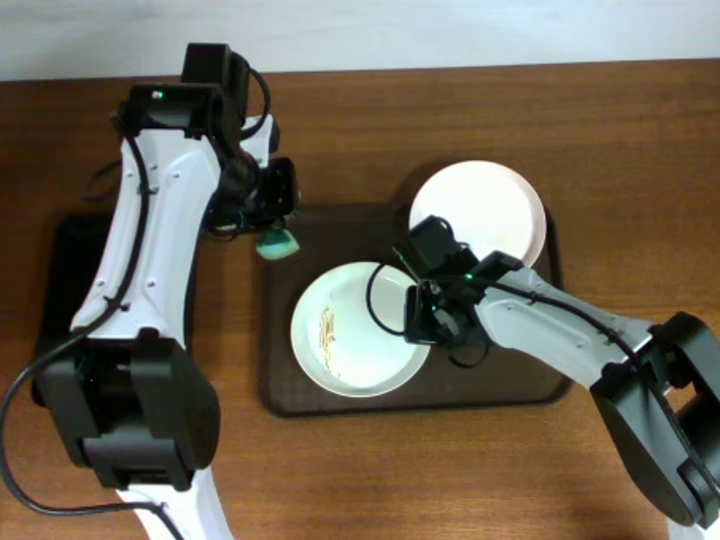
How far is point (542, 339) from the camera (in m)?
0.588
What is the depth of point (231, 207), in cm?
72.1
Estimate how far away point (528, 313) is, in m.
0.602
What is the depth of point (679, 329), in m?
0.503
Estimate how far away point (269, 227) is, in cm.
76.9
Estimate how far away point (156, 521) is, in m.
0.573
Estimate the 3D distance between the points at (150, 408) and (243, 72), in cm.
35.4
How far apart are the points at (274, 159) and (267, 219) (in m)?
0.063
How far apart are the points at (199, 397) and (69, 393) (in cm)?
8.5
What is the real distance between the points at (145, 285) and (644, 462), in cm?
36.6
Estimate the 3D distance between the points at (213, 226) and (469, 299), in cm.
28.7
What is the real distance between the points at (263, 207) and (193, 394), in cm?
28.5
